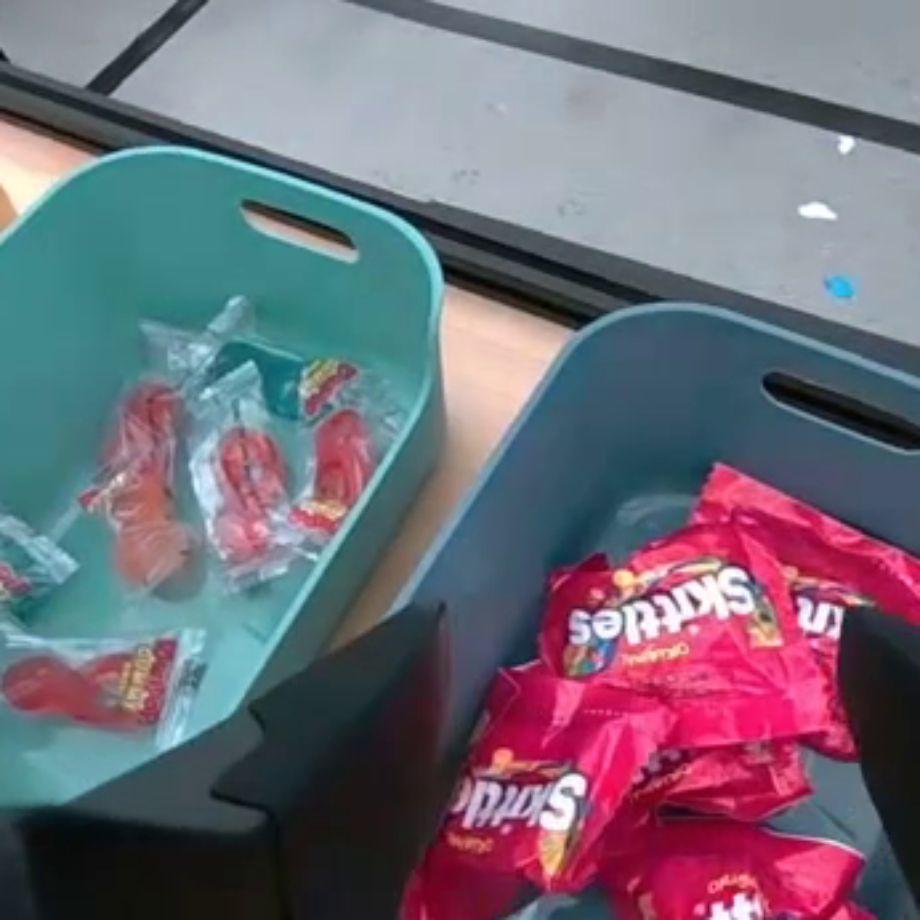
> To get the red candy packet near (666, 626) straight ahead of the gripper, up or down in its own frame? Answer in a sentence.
In gripper coordinates, the vertical direction toward the red candy packet near (666, 626) is down.
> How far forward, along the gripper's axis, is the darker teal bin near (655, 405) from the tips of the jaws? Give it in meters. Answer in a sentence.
Along the gripper's pointing direction, the darker teal bin near (655, 405) lies ahead of the fingertips by 0.156 m.
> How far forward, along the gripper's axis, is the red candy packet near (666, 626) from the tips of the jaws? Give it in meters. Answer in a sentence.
Along the gripper's pointing direction, the red candy packet near (666, 626) lies ahead of the fingertips by 0.113 m.
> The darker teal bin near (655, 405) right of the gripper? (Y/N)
Y
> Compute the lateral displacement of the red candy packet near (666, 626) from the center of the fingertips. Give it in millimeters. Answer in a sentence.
The off-center distance of the red candy packet near (666, 626) from the gripper centerline is 17 mm to the right.
